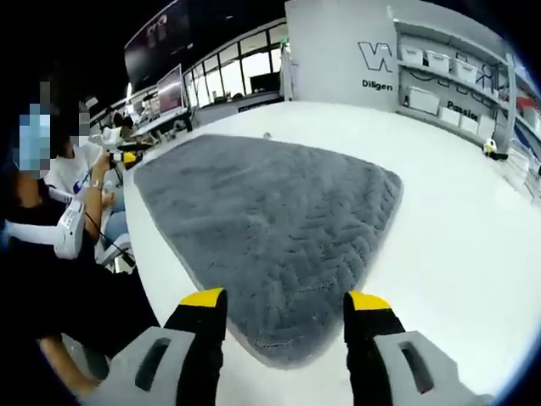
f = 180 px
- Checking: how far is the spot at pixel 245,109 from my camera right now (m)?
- 2.390 metres.
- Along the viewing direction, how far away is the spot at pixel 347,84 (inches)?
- 82.5 inches.
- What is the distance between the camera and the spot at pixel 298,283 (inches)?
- 5.5 inches.
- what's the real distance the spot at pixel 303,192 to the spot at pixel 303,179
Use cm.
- 3.5 centimetres.
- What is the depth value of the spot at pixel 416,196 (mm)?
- 207 millimetres.
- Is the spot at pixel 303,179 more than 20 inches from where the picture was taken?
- Nope.
